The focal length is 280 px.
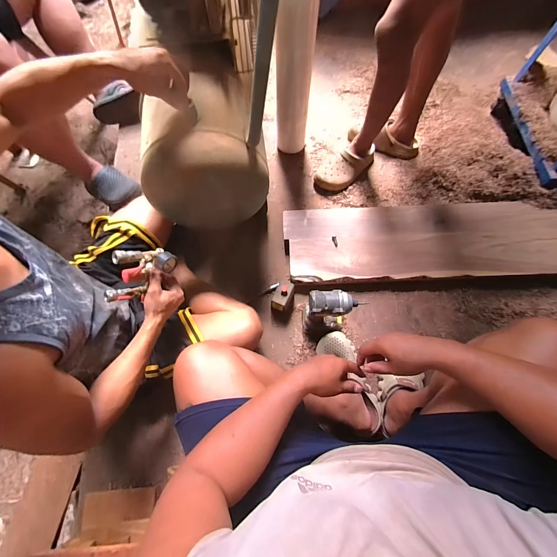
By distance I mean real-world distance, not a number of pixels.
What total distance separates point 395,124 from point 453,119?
0.269 meters

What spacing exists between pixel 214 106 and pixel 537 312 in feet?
3.642

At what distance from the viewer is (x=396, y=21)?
614 mm

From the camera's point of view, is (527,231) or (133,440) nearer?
(133,440)

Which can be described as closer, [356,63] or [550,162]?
[550,162]

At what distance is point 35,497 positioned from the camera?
826 millimetres

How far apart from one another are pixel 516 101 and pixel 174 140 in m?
1.240

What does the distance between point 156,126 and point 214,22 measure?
24.1 cm

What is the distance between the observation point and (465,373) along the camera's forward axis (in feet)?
1.307

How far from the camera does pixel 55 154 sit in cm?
87.4

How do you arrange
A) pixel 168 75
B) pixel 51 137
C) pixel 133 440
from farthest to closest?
pixel 51 137 > pixel 133 440 > pixel 168 75

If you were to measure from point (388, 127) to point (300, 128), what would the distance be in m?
0.334

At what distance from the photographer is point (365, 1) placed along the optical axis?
4.333 feet

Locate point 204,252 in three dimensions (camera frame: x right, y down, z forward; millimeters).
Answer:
(-247, -88, 943)

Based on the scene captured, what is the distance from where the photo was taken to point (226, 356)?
0.565 m

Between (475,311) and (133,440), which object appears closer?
(133,440)

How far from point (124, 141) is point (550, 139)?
154.2 centimetres

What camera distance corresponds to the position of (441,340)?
438 millimetres

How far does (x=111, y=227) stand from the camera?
30.54 inches

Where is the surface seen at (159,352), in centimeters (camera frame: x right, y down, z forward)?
(-30.7, 19.1, 72.2)

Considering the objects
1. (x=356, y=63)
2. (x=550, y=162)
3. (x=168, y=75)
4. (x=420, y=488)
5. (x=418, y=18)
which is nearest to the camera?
(x=420, y=488)

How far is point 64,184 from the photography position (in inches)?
47.71

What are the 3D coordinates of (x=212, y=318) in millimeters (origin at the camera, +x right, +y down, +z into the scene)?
(-175, 106, 743)
